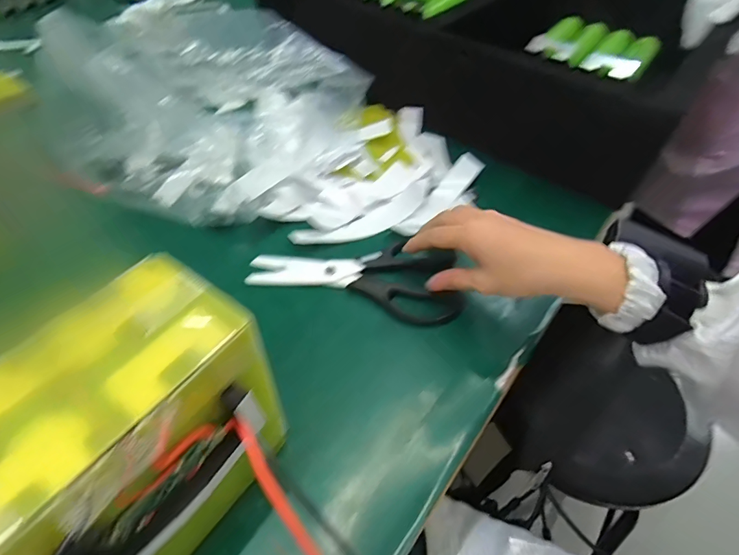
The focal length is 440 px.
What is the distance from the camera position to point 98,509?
0.553 feet

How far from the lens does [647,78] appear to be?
640mm

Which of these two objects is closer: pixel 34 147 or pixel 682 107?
pixel 34 147

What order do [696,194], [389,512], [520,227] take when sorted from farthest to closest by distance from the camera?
[696,194]
[520,227]
[389,512]

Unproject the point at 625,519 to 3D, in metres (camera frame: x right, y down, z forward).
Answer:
(0.370, 0.350, 0.640)

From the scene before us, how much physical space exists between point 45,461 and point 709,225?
108.3 centimetres

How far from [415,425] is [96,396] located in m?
0.210

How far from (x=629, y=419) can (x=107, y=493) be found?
63.9 cm

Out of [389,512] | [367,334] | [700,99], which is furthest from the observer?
[700,99]

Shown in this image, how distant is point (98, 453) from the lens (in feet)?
0.544

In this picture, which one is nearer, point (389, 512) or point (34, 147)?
point (389, 512)

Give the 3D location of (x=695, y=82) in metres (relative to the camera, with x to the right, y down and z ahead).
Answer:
(0.471, -0.282, 0.639)

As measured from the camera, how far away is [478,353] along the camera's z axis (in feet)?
1.181

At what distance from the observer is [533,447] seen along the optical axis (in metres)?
0.588

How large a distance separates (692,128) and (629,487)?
0.580 meters

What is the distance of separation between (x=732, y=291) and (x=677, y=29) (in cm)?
44.9

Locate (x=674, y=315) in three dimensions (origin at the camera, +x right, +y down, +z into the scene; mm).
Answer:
(200, 25, 289)

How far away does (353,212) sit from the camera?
457 mm

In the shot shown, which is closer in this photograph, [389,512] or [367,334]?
[389,512]

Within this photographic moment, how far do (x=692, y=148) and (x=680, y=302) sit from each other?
646 millimetres

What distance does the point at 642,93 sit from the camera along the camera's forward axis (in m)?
0.663

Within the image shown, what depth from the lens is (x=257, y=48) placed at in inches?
19.50

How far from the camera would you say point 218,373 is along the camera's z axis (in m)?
0.203
